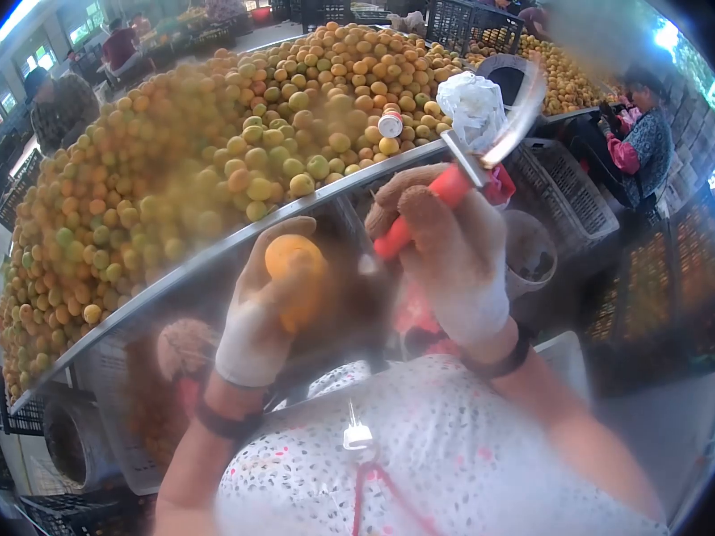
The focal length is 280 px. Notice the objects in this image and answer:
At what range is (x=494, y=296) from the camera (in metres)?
0.16

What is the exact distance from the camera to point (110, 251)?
0.46 metres

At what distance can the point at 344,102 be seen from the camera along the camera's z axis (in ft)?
2.03

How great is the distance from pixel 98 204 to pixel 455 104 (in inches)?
36.18

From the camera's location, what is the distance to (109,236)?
46.3 centimetres

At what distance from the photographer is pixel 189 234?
497mm

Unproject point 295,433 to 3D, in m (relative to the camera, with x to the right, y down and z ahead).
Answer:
(-0.054, 0.146, 0.207)

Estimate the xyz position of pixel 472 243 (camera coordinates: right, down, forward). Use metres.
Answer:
(0.068, -0.014, 0.153)

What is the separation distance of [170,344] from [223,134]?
535 mm

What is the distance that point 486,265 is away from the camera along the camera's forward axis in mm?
155

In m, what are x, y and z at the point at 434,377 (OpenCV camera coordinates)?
(0.073, 0.103, 0.238)

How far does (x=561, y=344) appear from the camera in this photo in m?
0.57

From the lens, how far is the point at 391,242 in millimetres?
201

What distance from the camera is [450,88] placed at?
547 mm
